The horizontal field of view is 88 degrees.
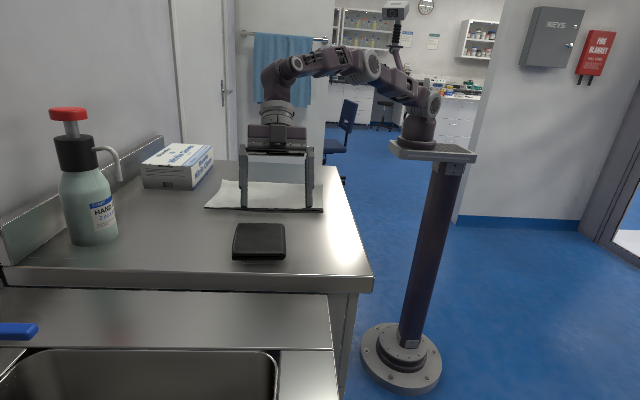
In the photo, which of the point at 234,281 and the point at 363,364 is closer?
the point at 234,281

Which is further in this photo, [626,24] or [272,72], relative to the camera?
[626,24]

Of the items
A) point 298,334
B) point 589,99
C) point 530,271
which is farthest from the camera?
point 589,99

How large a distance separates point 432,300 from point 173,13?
1840mm

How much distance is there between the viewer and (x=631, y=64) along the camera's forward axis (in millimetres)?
2410

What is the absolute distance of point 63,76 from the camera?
0.616 m

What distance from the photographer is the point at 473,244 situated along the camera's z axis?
8.396 feet

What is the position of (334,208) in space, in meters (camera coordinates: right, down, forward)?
(0.035, 0.020, 0.787)

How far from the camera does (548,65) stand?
90.30 inches

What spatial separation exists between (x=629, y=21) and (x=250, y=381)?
10.741ft

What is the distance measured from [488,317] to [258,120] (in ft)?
6.368

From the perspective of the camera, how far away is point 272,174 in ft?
3.220

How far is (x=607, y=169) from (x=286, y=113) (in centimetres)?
315.6

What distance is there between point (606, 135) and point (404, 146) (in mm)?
2549

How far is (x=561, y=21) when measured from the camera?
7.179 ft

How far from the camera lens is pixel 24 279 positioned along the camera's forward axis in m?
0.507

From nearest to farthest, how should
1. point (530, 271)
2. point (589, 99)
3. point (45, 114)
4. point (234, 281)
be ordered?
point (234, 281) → point (45, 114) → point (530, 271) → point (589, 99)

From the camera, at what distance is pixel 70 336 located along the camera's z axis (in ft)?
1.357

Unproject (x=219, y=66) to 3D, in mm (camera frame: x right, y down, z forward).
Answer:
(-561, -745, 1838)

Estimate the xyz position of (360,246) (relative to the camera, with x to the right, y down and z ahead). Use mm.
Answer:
(78, 89, 631)

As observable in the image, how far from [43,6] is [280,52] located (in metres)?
1.733

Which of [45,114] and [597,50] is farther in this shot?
[597,50]

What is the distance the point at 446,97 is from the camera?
4395 mm
